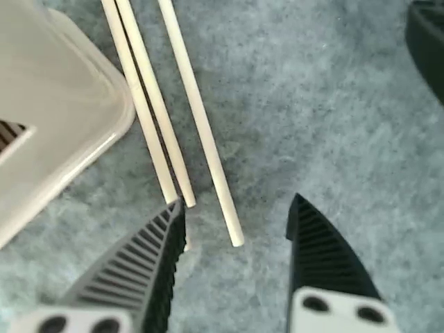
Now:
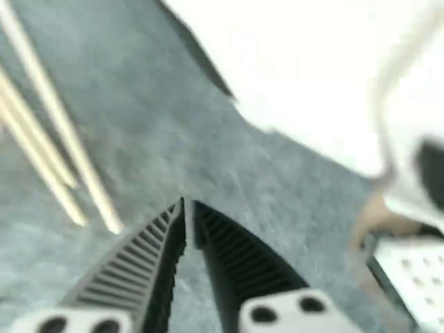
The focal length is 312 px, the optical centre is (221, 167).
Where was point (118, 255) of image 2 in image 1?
on the gripper
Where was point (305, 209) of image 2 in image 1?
[437, 291]
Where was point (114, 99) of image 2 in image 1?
[246, 115]
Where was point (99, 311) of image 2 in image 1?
on the gripper
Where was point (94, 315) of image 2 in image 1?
on the gripper
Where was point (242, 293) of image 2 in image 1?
on the gripper
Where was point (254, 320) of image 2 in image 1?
on the gripper
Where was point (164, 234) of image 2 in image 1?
on the gripper
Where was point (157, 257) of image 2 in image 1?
on the gripper
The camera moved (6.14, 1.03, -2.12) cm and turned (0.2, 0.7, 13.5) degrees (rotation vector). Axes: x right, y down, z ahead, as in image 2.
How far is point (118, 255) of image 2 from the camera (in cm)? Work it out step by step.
Match in image 1: it moves with the camera, so can't triangulate
Depth ~ 9.6 cm
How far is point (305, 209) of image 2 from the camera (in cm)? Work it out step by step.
Match in image 1: (437, 291)
Lens distortion: small
Without the rotation = (437, 291) rotated by (-0.2, -0.7, -13.5) degrees = (455, 238)
Shift in x = 455 - 305 = 150 px
Pixels from centre = 455 - 221 = 234 px
Depth = (focal length * move right - pixels from centre * move ahead) / shift = (312 * 6.14 - 234 * (-2.12)) / 150 = (1915.68 - (-496.08)) / 150 = 2411.76 / 150 = 16.1 cm
